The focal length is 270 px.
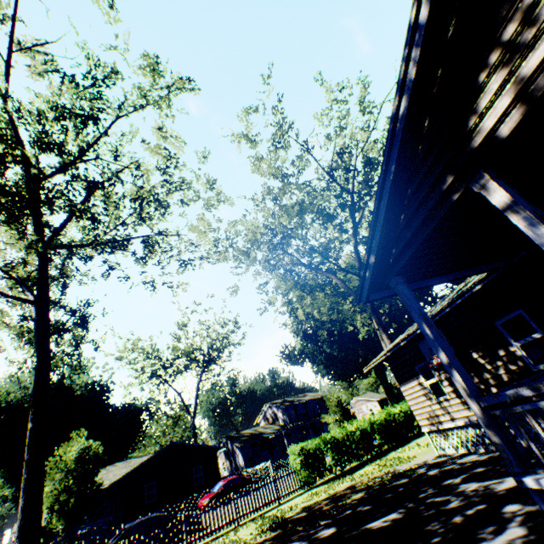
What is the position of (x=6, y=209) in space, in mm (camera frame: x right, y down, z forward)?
(-12428, -2923, 12727)

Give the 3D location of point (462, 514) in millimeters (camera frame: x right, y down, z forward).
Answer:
(4250, 5405, 6059)

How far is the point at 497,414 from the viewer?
160 inches

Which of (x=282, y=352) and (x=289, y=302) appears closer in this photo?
(x=289, y=302)

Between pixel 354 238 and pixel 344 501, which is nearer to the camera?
pixel 344 501

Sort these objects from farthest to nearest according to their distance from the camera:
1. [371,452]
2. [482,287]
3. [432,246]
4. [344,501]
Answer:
[371,452] > [344,501] > [482,287] > [432,246]

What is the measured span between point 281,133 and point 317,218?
6662mm

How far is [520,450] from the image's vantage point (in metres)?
3.85

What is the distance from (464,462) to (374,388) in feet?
205

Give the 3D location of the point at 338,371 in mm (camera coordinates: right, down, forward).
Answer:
(10502, 15720, 42812)

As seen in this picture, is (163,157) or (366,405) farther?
(366,405)

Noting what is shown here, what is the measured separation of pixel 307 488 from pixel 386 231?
56.5 feet

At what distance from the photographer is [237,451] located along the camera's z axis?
4241 cm

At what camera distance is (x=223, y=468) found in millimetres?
45906

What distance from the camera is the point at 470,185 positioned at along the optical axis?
370 centimetres

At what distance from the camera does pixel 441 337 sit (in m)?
4.91

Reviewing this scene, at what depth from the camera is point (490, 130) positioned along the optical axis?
334cm

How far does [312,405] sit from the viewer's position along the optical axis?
172 ft

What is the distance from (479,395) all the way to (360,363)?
4928 centimetres

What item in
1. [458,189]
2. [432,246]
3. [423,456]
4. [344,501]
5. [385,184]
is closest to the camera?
[458,189]

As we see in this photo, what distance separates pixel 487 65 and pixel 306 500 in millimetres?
16839

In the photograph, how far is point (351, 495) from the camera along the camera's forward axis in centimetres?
1097

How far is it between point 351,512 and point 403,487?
2.09 meters
